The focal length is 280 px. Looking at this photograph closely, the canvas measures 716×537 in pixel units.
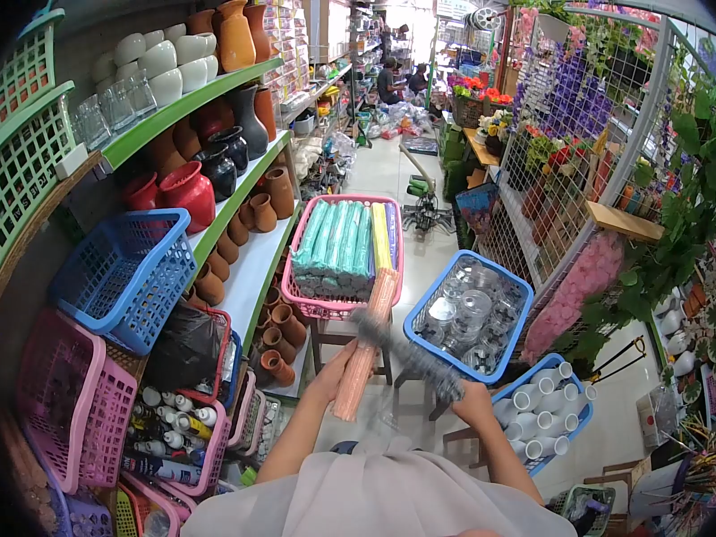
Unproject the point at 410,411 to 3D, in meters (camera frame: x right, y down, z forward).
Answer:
(0.267, 0.750, 1.275)

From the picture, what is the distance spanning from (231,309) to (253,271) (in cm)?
19.9

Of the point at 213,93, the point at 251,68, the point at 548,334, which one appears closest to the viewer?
the point at 213,93

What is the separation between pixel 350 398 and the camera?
0.439 metres

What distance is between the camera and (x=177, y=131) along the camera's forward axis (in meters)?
0.588

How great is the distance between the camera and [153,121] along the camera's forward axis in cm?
36.1

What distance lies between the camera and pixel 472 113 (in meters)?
1.825

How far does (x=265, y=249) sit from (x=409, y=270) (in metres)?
1.098

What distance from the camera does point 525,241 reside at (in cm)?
109.7

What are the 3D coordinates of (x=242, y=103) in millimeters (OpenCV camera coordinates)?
(-410, -571, 771)

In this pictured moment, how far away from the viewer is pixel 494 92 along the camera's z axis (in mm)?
1863

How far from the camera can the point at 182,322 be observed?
601 millimetres

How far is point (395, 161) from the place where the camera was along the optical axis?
2899 mm

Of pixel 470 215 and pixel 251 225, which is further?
pixel 470 215

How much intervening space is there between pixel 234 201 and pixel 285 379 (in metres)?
0.852

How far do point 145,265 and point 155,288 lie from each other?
6.6 centimetres

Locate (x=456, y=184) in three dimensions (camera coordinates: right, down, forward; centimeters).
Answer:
(85.4, -73.3, 220.5)

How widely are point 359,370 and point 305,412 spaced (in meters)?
0.129

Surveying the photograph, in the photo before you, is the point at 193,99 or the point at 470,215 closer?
the point at 193,99

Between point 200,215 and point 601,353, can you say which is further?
point 601,353

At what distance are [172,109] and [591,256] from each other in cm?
114.0

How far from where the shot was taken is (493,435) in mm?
383

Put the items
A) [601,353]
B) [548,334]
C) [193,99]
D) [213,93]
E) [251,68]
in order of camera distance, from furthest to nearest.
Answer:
[601,353] > [548,334] > [251,68] > [213,93] > [193,99]
